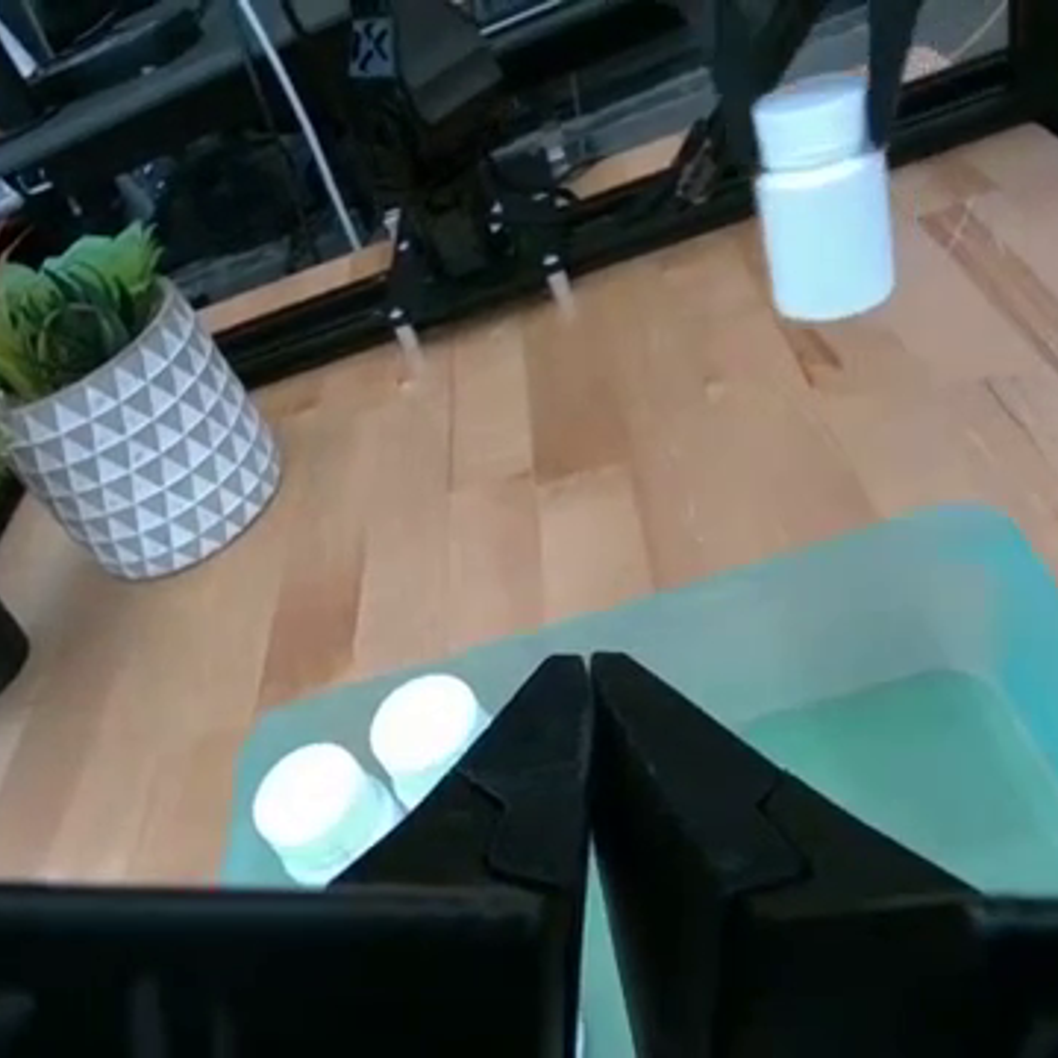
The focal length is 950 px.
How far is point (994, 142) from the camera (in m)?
0.587
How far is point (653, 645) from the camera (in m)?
0.319
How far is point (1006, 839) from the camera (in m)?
0.279
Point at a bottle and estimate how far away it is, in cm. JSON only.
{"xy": [824, 186], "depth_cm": 30.5}
